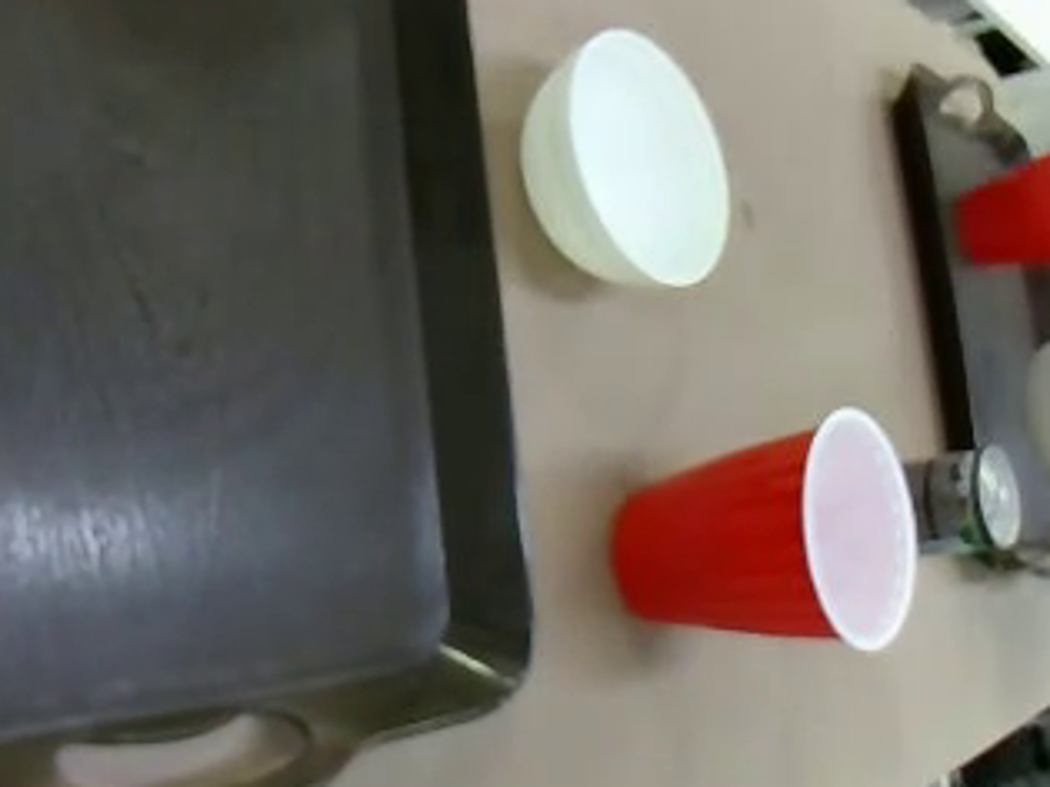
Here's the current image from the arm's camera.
Operator: Please tell me how long the red cup at (788, 535) is. No need to be exact.
Robot: 13 cm or so.
Operator: The red cup at (788, 535) — how wide is it in reality? No need to be exact.
Robot: Looks like 8 cm.
Operator: For my depth test, please say which of the red cup at (788, 535) and the tray at (98, 381) is the farther object.
Robot: It would be the red cup.
